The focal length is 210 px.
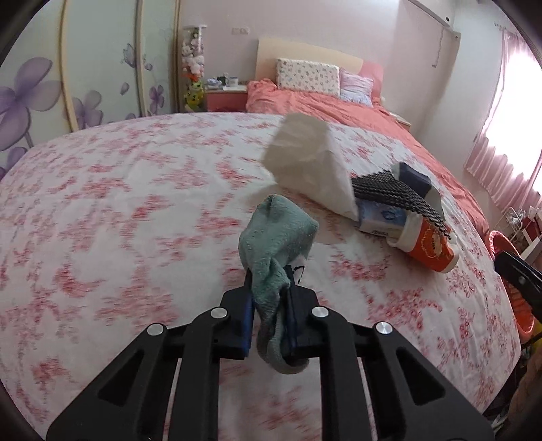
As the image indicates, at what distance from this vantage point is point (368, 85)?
1838 millimetres

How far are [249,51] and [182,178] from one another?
7.418 ft

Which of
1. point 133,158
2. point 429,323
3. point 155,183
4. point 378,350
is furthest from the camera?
point 133,158

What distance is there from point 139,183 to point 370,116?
6.401ft

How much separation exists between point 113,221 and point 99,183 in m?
0.089

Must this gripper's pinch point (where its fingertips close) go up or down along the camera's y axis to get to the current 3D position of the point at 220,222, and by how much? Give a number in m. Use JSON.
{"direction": "up", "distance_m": 0.033}

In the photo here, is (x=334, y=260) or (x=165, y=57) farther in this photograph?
(x=165, y=57)

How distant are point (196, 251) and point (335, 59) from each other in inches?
97.20

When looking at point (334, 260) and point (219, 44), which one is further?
point (219, 44)

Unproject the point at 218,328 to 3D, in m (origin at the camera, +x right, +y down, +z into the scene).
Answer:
(-0.019, 0.039, 0.067)

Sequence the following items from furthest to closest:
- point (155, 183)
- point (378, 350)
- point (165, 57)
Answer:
point (165, 57)
point (155, 183)
point (378, 350)

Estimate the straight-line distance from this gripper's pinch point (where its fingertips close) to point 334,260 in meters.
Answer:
0.068

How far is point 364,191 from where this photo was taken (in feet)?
0.626

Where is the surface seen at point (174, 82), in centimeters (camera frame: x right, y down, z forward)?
(-103.6, -150.4, 173.4)

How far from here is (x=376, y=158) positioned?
0.327m

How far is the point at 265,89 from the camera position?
5.280 feet

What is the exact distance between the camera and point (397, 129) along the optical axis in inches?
58.48

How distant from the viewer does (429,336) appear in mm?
121

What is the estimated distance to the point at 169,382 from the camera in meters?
0.050

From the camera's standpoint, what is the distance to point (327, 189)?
0.603 ft

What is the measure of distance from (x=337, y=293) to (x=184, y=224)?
14.2 centimetres

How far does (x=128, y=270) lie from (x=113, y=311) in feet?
0.122

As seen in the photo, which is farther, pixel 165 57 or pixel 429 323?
pixel 165 57

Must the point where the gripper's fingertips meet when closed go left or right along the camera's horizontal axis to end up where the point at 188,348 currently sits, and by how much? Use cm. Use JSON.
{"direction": "left", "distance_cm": 2.6}

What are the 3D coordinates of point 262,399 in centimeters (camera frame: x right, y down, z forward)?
(-0.5, 10.6, 9.1)

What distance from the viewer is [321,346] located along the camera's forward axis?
0.201 ft

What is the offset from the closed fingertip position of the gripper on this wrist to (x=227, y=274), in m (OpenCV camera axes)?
(-0.032, 0.005, 0.019)
